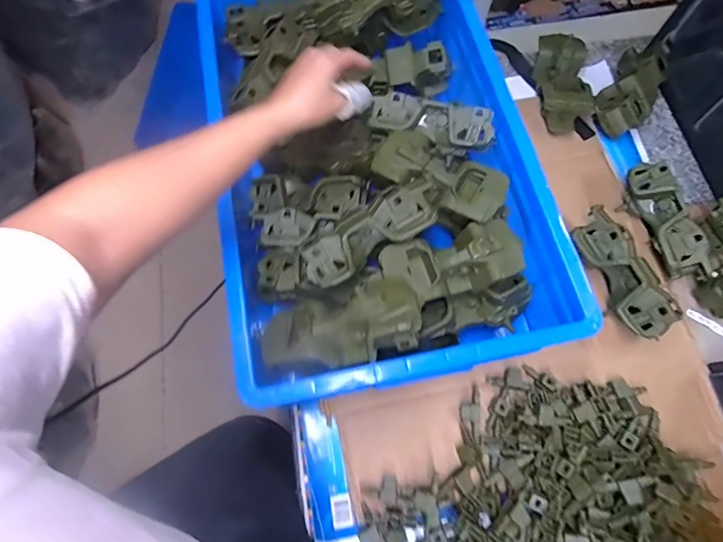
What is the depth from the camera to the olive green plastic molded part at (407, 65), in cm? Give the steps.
Opposite edges: (371, 71), (451, 71)
Physical span parallel to the image plane ~ 13.1 cm
Span in pixels = 451 - 371 = 80 px
Focal length ~ 410 px
Distance from the camera = focal length * physical span / span in pixels = 410 * 13.1 / 80 = 67.1 cm
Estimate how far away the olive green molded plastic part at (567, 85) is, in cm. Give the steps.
Opposite edges: (554, 34), (567, 134)
Physical span parallel to the image plane ~ 17.2 cm
Span in pixels = sqrt((567 - 554)**2 + (134 - 34)**2) = 101 px
Distance from the camera = focal length * physical span / span in pixels = 410 * 17.2 / 101 = 69.8 cm
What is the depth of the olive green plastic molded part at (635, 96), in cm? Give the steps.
Opposite edges: (662, 45), (604, 133)
Physical span parallel to the image plane ~ 17.5 cm
Span in pixels = sqrt((662 - 604)**2 + (133 - 45)**2) = 105 px
Distance from the camera = focal length * physical span / span in pixels = 410 * 17.5 / 105 = 68.3 cm
